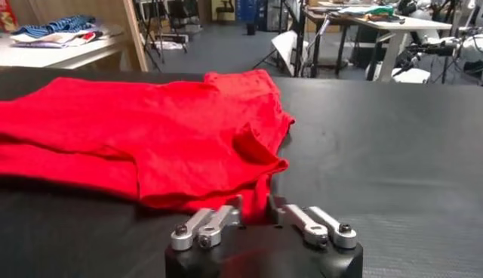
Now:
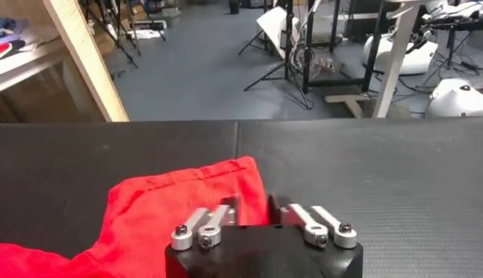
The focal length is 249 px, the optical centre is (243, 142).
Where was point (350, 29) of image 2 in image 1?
[355, 55]
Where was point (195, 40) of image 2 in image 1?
[214, 54]
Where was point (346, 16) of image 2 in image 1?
[353, 44]
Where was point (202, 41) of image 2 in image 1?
[220, 56]
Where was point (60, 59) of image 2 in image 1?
[121, 50]
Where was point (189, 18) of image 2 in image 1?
[208, 35]
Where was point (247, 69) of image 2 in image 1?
hidden
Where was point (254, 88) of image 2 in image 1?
hidden
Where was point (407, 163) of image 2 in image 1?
[345, 93]
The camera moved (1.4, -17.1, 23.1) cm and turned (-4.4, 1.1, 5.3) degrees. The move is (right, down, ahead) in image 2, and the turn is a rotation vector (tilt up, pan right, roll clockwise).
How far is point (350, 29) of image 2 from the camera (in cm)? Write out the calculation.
In image 1: (355, 55)
Lens distortion: small
With the camera's turn undone = (355, 55) rotated by (4.4, -1.1, -5.3) degrees = (343, 24)
Parallax in x = 343 − 350 = -7 px, too small to triangulate
Estimated depth ≈ 317.0 cm
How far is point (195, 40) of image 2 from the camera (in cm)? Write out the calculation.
In image 1: (214, 54)
Lens distortion: small
With the camera's turn undone = (214, 54) rotated by (4.4, -1.1, -5.3) degrees = (199, 35)
Parallax in y = 35 − 40 = -5 px, too small to triangulate
Estimated depth ≈ 372.9 cm
